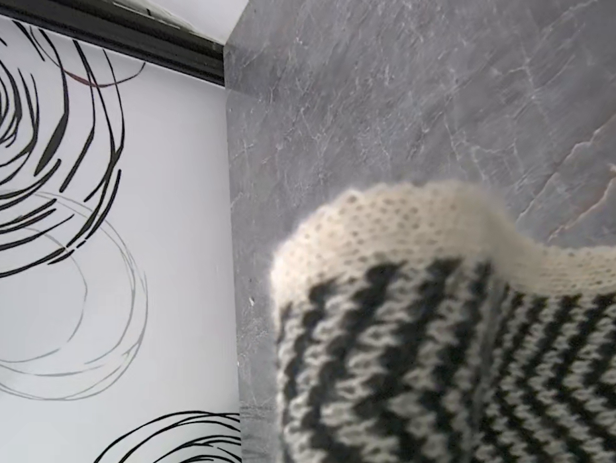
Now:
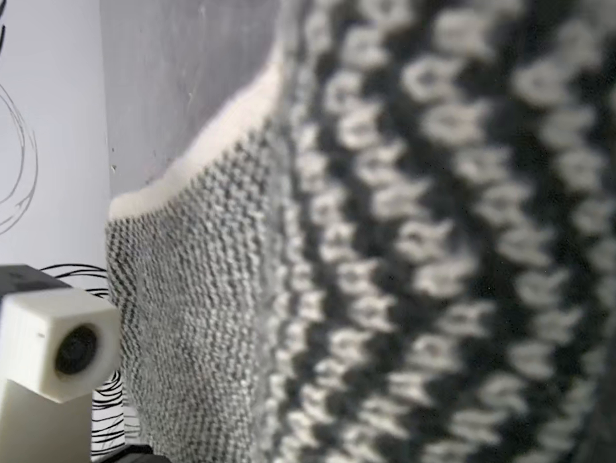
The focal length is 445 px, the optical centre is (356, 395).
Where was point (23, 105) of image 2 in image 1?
[135, 247]
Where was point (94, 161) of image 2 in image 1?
[205, 296]
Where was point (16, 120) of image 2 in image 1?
[128, 262]
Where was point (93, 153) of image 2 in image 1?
[204, 288]
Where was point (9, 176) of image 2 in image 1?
[118, 323]
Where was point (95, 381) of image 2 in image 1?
out of view
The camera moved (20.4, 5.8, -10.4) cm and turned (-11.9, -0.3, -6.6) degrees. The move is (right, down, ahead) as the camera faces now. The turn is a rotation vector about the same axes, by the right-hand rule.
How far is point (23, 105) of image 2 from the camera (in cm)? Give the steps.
Match in image 1: (135, 247)
Lens distortion: small, but non-square pixels can throw off triangulation
Depth ≈ 57.9 cm
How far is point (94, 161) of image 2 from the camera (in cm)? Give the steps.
Match in image 1: (205, 296)
Lens distortion: small, but non-square pixels can throw off triangulation
Depth ≈ 63.1 cm
